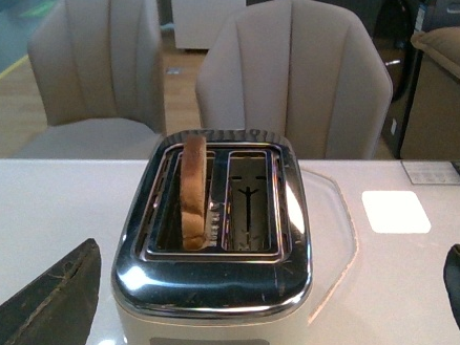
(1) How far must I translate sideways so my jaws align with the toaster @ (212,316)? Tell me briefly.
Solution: Maybe 0.024 m left.
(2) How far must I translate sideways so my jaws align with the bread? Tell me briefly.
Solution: Maybe 0.045 m left.
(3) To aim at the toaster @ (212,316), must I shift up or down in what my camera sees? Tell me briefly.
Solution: Shift down.
